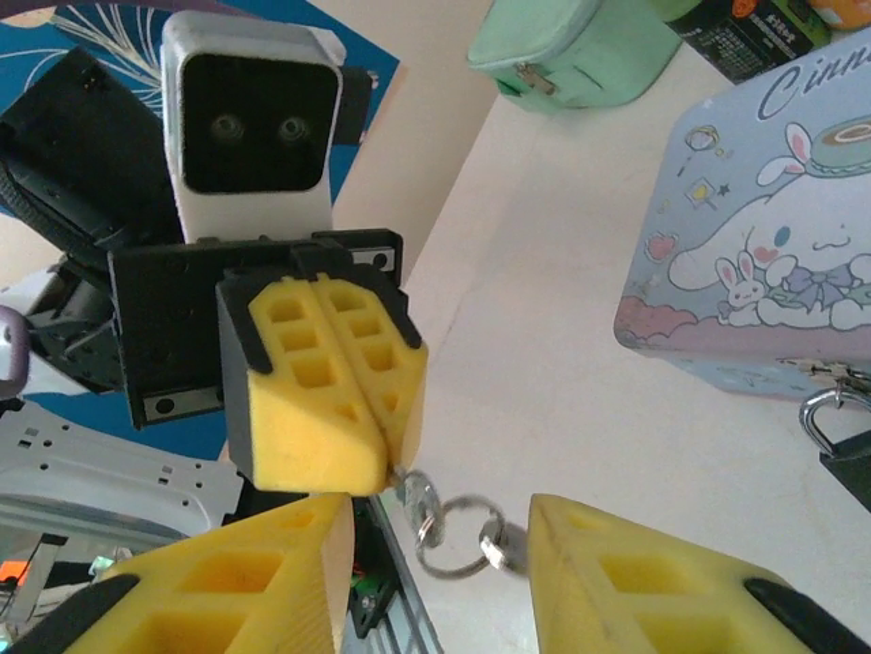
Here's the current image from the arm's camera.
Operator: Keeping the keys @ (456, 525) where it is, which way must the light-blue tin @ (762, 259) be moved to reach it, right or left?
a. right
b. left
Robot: b
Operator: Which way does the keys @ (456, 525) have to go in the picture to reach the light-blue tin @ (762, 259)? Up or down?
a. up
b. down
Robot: a
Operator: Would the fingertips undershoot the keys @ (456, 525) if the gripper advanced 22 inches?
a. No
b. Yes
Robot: a
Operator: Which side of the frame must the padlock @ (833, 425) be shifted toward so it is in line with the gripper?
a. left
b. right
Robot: a
